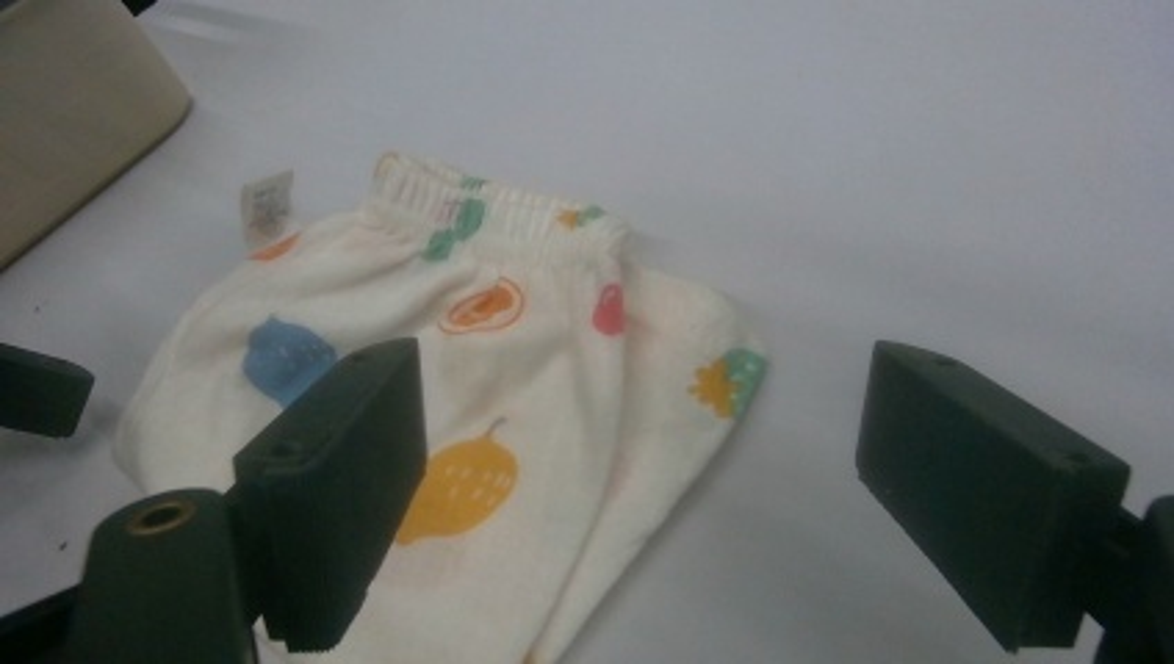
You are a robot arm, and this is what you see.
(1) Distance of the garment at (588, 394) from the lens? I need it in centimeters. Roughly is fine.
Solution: 16 centimeters.
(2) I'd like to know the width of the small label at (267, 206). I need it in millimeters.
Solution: The small label at (267, 206): about 15 millimeters.
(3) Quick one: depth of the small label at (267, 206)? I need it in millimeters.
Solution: I'd estimate 202 millimeters.
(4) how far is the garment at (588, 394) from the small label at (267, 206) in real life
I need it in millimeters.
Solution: About 131 millimeters, straight-line.
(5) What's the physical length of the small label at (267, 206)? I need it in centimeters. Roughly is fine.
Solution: I make the small label at (267, 206) about 2 centimeters.
